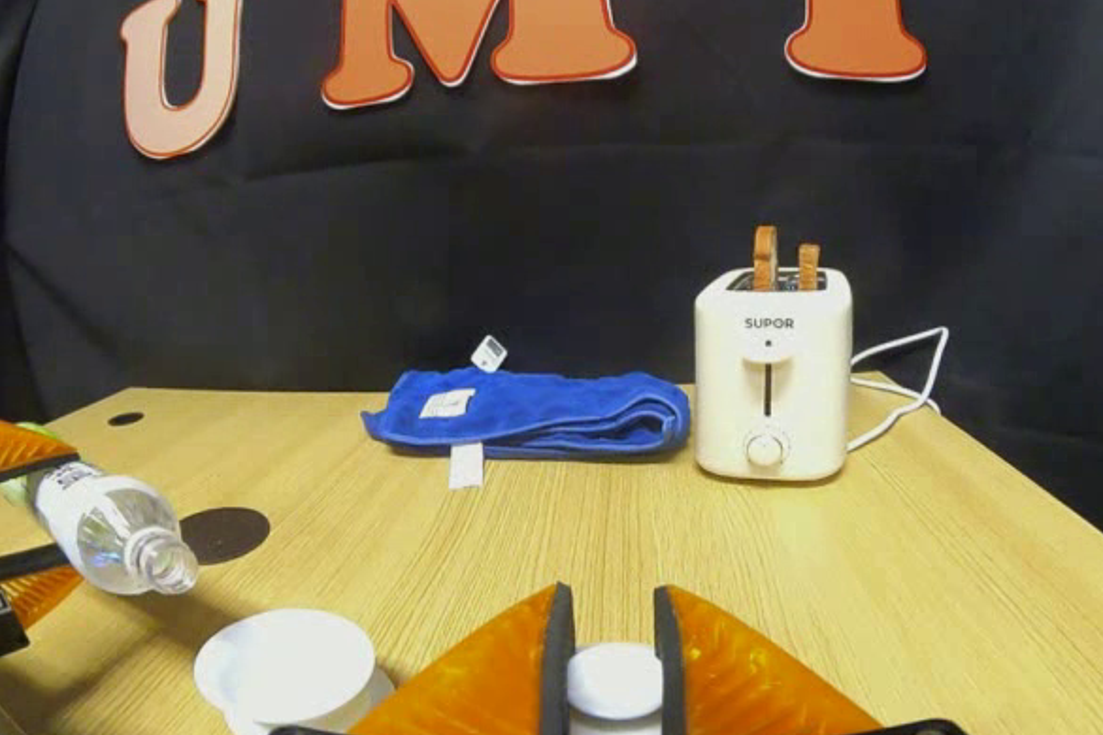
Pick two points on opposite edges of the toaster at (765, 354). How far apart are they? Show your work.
True span ≈ 11.8 cm
Edge pixels: (695, 352), (851, 357)
Span in the image = √((851 − 695)² + (357 − 352)²) = 156 px
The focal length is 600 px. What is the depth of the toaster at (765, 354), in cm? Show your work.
Depth = focal length × true span / span in the image = 600 × 11.8 / 156 = 45.4 cm
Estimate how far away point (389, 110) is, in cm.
60.7
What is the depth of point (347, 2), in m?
0.564
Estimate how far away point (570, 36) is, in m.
0.555
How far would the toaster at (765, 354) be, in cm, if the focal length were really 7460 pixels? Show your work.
Depth = focal length × true span / span in the image = 7460 × 11.8 / 156 = 564.3 cm
